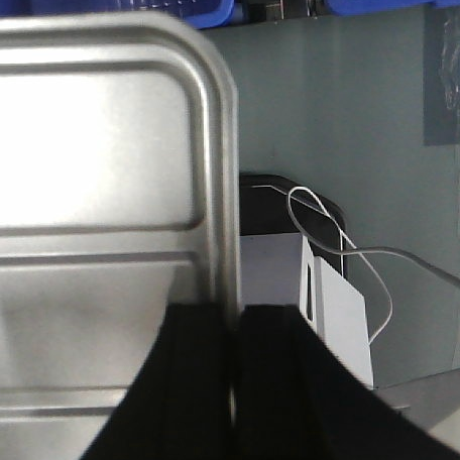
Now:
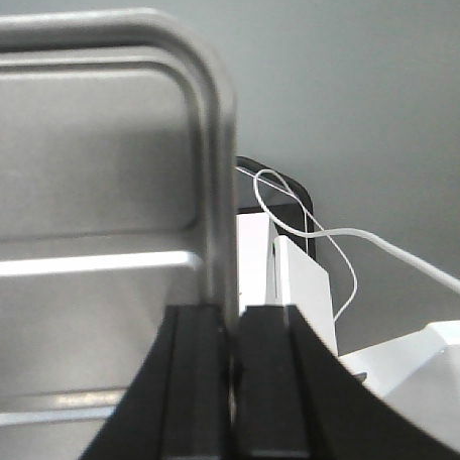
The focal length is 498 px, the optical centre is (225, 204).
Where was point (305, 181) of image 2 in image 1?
[339, 199]
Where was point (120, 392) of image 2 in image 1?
hidden
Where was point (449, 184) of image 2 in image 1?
out of view
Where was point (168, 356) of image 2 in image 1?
on the gripper
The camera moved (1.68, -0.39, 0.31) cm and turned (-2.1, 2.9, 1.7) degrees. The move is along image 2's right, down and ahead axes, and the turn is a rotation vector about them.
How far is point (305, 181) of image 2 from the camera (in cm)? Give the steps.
Same point in image 1: (339, 199)
Lens distortion: small
Corrected for the turn = (339, 199) rotated by (2.1, -2.9, -1.7) degrees = (312, 178)
Shift in x = 312 - 305 = 7 px, too small to triangulate
Depth by eye ≈ 100.5 cm
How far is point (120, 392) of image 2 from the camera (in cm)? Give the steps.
Same point in image 1: hidden, so can't triangulate
Depth by eye ≈ 14.2 cm
